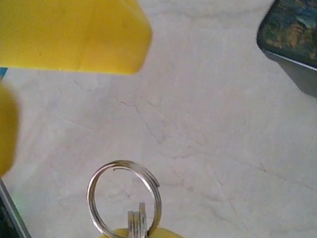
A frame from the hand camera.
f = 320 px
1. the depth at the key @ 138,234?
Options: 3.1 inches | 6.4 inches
3.1 inches
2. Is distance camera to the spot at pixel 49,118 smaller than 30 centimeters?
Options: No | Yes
No
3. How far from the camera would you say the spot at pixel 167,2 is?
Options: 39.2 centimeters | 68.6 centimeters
39.2 centimeters
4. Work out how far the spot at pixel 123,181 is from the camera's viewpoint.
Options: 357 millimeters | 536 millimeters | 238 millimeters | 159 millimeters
357 millimeters
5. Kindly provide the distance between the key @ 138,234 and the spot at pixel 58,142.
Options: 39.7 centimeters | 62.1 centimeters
39.7 centimeters
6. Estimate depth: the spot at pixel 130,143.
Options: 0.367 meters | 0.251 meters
0.367 meters
